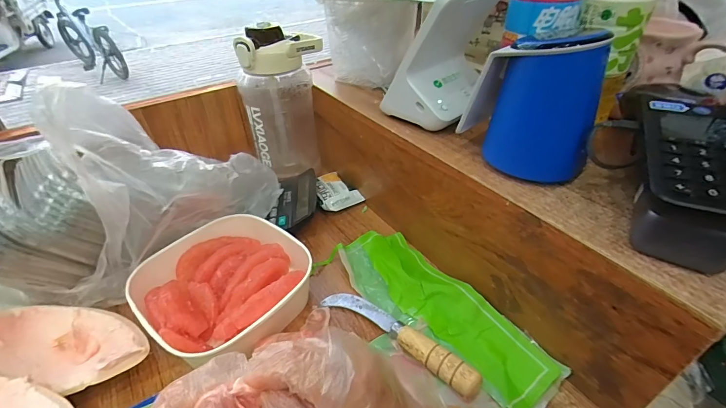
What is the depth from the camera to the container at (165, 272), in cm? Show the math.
Opposite edges: (151, 338), (298, 240)
True size across the line of sight ≈ 19.7 cm
Apparent size = √((298 − 151)² + (338 − 240)²) = 177 px
Focal length ≈ 360 px
Depth = focal length × true size / apparent size = 360 × 19.7 / 177 = 40.1 cm
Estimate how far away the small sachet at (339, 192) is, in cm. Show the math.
Opposite edges: (317, 196), (364, 196)
True size across the line of sight ≈ 7.2 cm
Apparent size = 364 − 317 = 47 px
Depth = focal length × true size / apparent size = 360 × 7.2 / 47 = 55.1 cm
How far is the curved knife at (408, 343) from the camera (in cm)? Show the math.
Opposite edges: (330, 294), (480, 390)
True size across the line of sight ≈ 18.0 cm
Apparent size = √((480 − 330)² + (390 − 294)²) = 178 px
Depth = focal length × true size / apparent size = 360 × 18.0 / 178 = 36.4 cm
